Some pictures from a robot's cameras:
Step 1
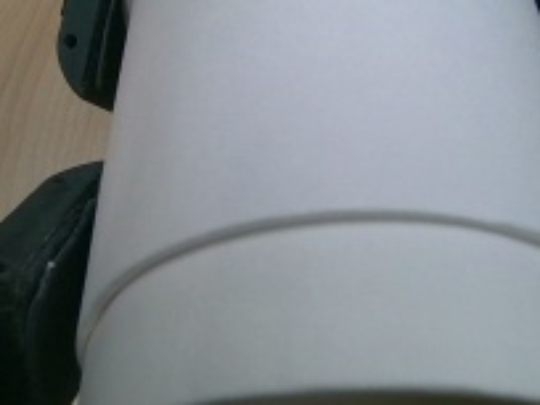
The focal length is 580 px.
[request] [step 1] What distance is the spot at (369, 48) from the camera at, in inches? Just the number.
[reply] 2.4
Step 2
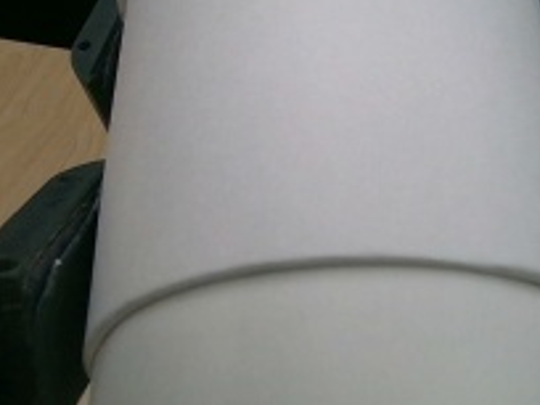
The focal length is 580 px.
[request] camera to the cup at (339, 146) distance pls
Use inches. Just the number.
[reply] 2.2
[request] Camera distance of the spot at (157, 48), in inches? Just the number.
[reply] 2.8
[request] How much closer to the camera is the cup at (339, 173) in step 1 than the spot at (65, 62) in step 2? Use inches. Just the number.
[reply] 17.3
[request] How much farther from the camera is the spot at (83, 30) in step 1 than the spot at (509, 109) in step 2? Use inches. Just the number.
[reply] 2.0
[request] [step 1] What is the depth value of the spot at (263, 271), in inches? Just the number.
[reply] 2.1
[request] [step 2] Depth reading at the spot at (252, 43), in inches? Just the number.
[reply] 2.5
